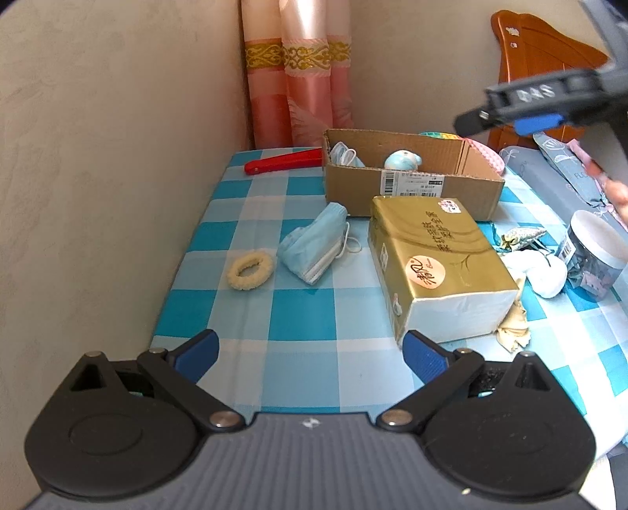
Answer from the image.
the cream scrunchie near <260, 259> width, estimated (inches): 2
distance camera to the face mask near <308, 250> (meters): 0.27
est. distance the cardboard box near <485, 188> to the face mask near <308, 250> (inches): 9
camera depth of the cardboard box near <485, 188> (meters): 0.30
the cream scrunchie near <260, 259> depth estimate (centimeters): 28
